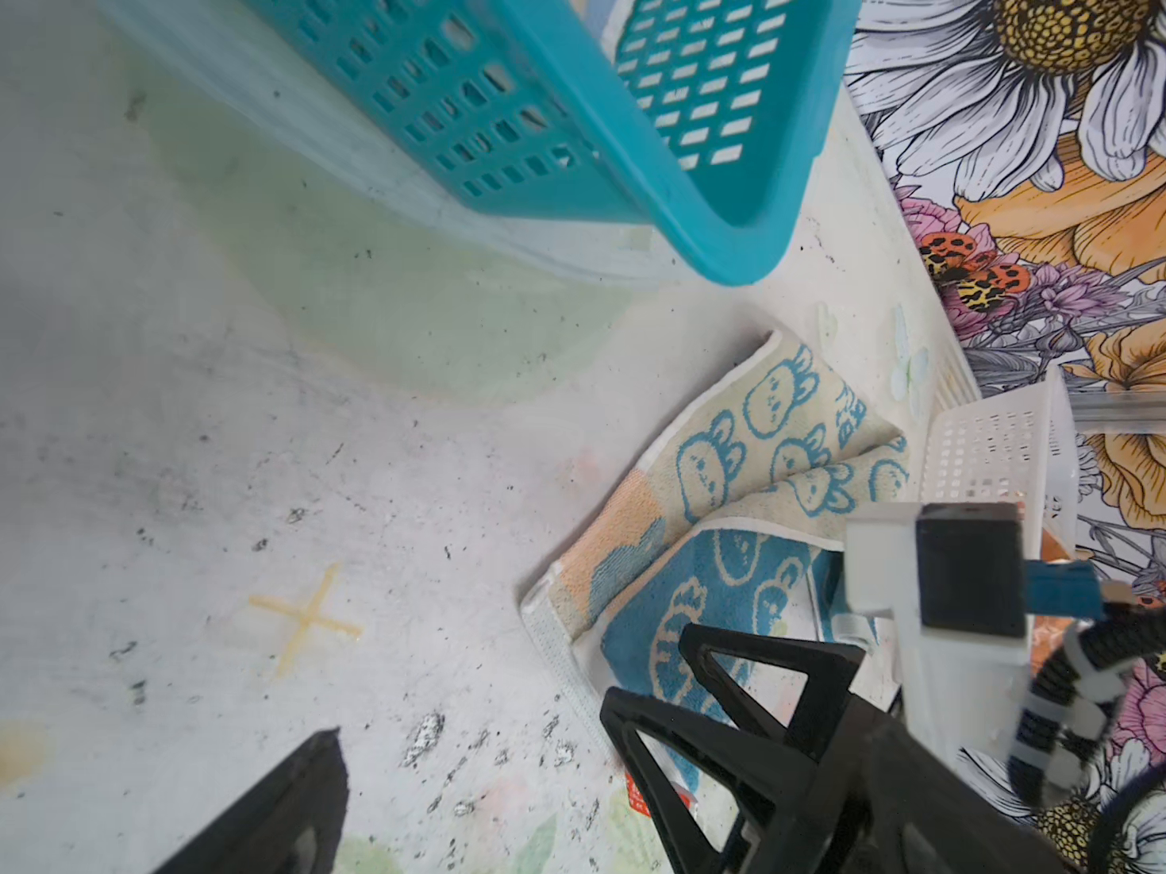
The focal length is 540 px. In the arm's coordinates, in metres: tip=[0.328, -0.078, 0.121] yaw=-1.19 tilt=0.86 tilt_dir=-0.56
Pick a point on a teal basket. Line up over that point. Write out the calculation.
Teal basket: pixel (606, 160)
Spot straight below the gripper: (369, 627)
Offset right in the picture ≈ 0.004 m
Offset up in the picture ≈ 0.103 m
Picture right, in the arm's axes = (cos(yaw), sin(yaw)) = (cos(-1.19), sin(-1.19)) = (0.372, -0.928)
Picture up, in the arm's axes = (-sin(yaw), cos(yaw)) = (0.928, 0.372)
Move = offset right × picture right + offset up × picture up = 0.004 × (0.372, -0.928) + 0.103 × (0.928, 0.372) = (0.097, 0.035) m
New position = tip + move = (0.328, -0.078) + (0.097, 0.035) = (0.425, -0.043) m
Distance to move = √(0.097² + 0.035²) = 0.103 m
Lined up to begin with (within 0.02 m)? 0.103 ≥ 0.02, so no
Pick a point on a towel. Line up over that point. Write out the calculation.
Towel: pixel (712, 540)
Spot straight below the gripper: (369, 627)
Offset right in the picture ≈ 0.179 m
Offset up in the picture ≈ 0.009 m
Picture right, in the arm's axes = (cos(yaw), sin(yaw)) = (cos(-1.19), sin(-1.19)) = (0.372, -0.928)
Picture up, in the arm's axes = (-sin(yaw), cos(yaw)) = (0.928, 0.372)
Move = offset right × picture right + offset up × picture up = 0.179 × (0.372, -0.928) + 0.009 × (0.928, 0.372) = (0.075, -0.163) m
New position = tip + move = (0.328, -0.078) + (0.075, -0.163) = (0.403, -0.241) m
Distance to move = √(0.075² + (-0.163)²) = 0.179 m
Lined up to begin with (within 0.02 m)? 0.179 ≥ 0.02, so no
